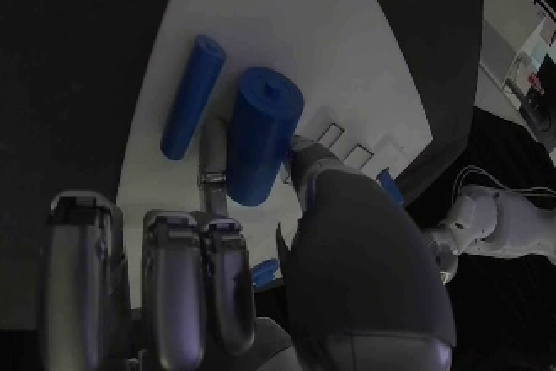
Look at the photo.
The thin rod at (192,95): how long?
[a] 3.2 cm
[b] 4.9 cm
b
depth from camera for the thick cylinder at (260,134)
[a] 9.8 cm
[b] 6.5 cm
a
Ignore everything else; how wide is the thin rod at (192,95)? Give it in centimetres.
1.4 cm
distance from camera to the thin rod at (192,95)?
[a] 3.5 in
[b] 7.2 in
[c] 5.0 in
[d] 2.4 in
a
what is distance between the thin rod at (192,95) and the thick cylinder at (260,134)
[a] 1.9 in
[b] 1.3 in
b
